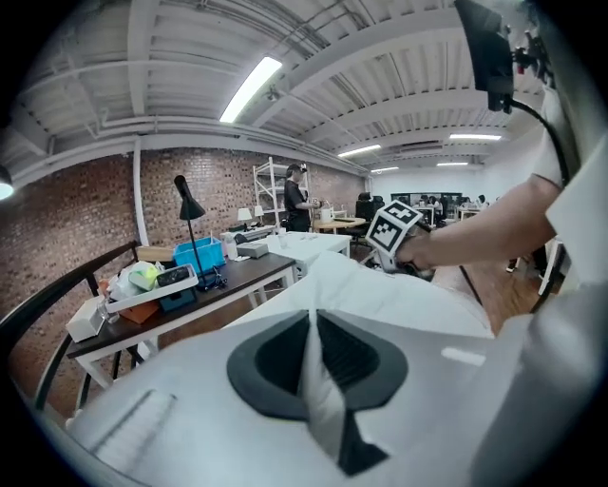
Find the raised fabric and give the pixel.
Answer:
(380, 294)

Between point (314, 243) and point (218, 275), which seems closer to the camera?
point (218, 275)

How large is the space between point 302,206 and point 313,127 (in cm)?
262.0

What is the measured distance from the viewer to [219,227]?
7.817ft

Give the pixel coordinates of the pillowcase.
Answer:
(318, 390)

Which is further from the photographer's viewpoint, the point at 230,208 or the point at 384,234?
the point at 230,208

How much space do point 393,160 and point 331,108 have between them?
12.678 feet

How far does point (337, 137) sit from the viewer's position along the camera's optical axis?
3.531 m

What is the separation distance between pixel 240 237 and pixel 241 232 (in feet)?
0.878

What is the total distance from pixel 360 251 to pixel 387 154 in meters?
3.954

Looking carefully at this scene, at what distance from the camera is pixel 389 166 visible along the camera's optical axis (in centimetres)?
496.5

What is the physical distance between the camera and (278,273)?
29.38 inches

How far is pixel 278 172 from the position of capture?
2.924 metres

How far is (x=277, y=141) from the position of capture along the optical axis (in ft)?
9.343

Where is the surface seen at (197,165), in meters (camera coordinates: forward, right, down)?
(1.956, -1.914, -1.299)

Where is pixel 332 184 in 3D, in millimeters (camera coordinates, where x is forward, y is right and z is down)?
(4846, 878, -1982)

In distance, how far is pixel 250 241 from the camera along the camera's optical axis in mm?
2060

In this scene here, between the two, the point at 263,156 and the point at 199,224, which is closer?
the point at 199,224

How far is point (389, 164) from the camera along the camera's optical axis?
4937 mm
